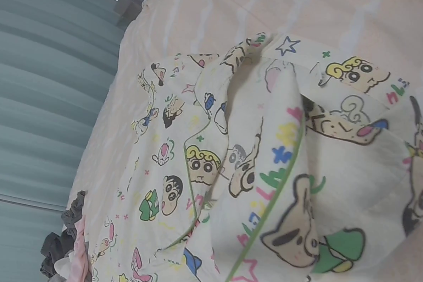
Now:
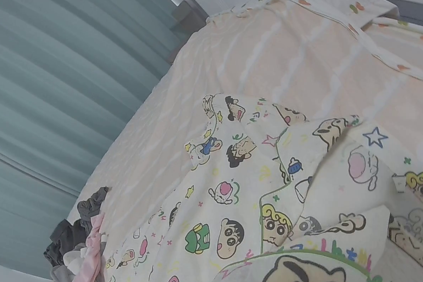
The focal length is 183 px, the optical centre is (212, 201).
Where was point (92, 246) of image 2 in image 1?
[77, 248]
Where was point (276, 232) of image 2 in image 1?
[202, 170]
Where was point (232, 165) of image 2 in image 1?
[167, 125]
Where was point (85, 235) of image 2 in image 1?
[73, 241]
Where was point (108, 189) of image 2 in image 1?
[85, 193]
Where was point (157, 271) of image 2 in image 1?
[122, 248]
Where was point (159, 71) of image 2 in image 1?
[113, 68]
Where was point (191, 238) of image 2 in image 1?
[145, 207]
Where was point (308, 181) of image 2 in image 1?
[222, 109]
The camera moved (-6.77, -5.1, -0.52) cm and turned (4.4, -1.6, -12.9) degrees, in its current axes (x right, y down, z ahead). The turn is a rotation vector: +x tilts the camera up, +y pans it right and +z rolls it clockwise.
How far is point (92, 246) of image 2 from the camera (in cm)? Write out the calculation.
Match in image 1: (77, 248)
Lens distortion: too large to triangulate
Depth ≈ 51.0 cm
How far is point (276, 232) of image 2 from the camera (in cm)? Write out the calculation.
Match in image 1: (202, 170)
Lens distortion: small
With the camera's turn undone = (202, 170) rotated by (-4.4, 1.6, 12.9) degrees = (213, 183)
Shift in x = 213 - 276 = -63 px
Pixels from centre = 213 - 212 = 1 px
Depth = (focal length · move right - pixels from centre · move ahead) / shift = (183 · (-6.77) - 1 · (-0.52)) / (-63) = (-1238.91 - (-0.52)) / (-63) = -1238.39 / (-63) = 19.7 cm
